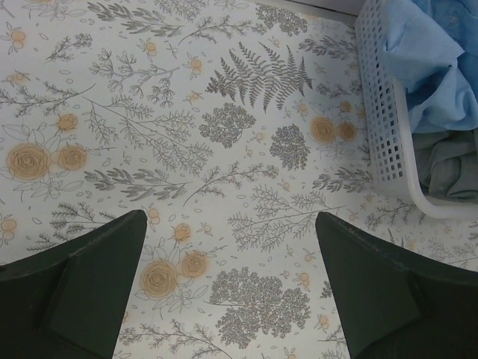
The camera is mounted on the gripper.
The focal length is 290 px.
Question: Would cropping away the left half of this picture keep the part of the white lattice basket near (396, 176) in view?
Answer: yes

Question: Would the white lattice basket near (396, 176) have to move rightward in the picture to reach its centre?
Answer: no

